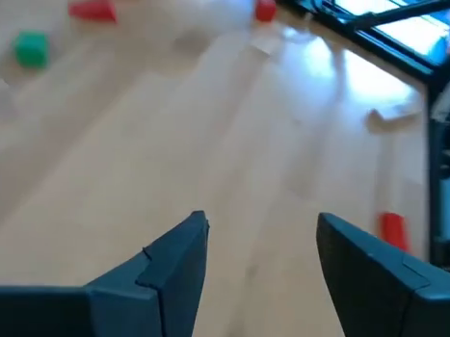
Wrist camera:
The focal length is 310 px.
> The small green cube @ (31, 46) is the target. How far do I shift sideways and vertically to align?
25.3cm left, then 7.6cm up.
> Forward distance along the tool axis, fingertips to the red block @ (390, 220)?
29.2cm.
> Should the TCP slide left or right to align with the red block @ (390, 220)?
Right.
> if the hand moves 23cm straight ahead, does it still fall short of the small green cube @ (31, 46)
True or false?
True.
